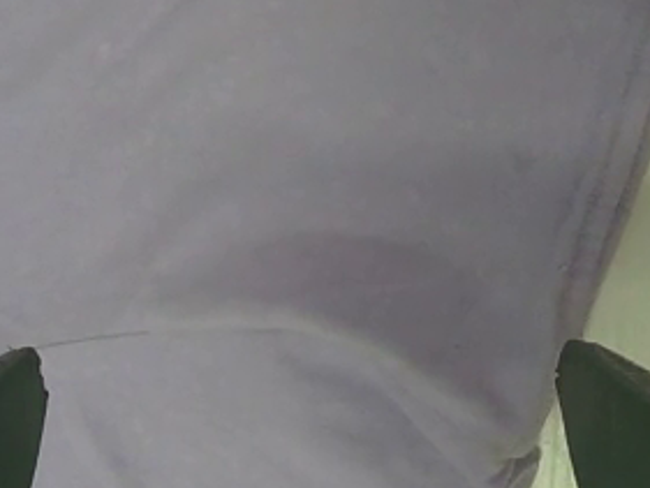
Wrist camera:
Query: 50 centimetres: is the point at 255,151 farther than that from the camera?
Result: no
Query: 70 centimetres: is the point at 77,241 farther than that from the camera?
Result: no
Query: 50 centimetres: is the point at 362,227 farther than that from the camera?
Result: no
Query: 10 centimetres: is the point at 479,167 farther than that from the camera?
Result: yes
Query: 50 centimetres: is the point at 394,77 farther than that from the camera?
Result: no
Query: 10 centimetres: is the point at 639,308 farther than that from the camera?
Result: yes
